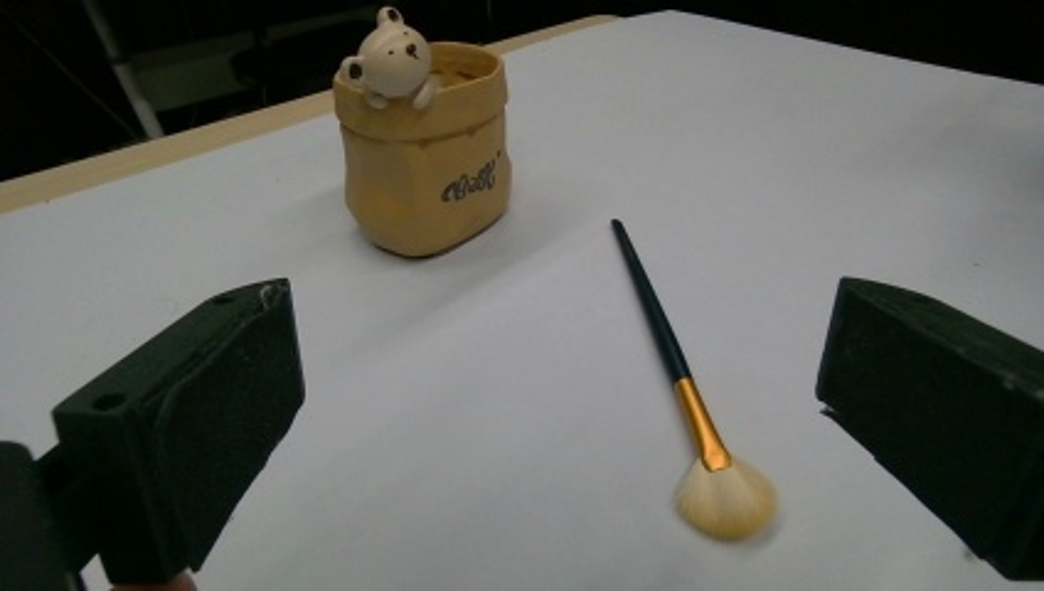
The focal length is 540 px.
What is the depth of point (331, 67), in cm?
109.2
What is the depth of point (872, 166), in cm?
32.1
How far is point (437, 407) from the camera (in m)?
0.19
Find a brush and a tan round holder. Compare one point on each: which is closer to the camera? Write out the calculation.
Brush: at (727, 493), depth ≈ 15.8 cm
Tan round holder: at (424, 153), depth ≈ 22.6 cm
Depths: 15.8 < 22.6
Closer to the camera: brush
